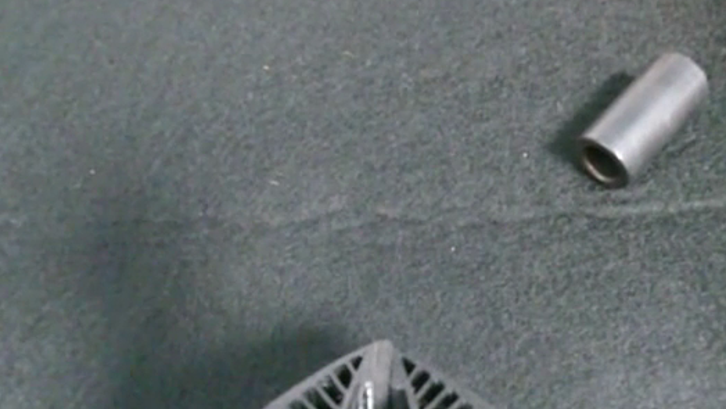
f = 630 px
estimated width of the loose sleeve (millimetres) = 18
the loose sleeve long side (millimetres) = 40
point-to-point distance the loose sleeve @ [644, 119]–the black cloth @ [207, 162] (millimetres) = 123
